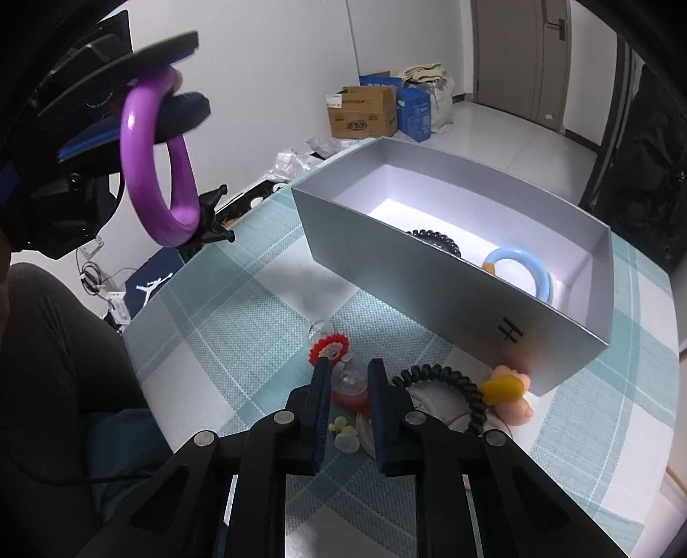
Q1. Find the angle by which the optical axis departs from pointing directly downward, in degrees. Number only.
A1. 41

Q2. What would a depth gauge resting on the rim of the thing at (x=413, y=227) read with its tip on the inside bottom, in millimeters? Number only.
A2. 56

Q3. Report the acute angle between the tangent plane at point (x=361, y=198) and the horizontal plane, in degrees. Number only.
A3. 88

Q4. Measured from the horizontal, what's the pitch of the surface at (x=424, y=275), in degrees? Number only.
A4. 90

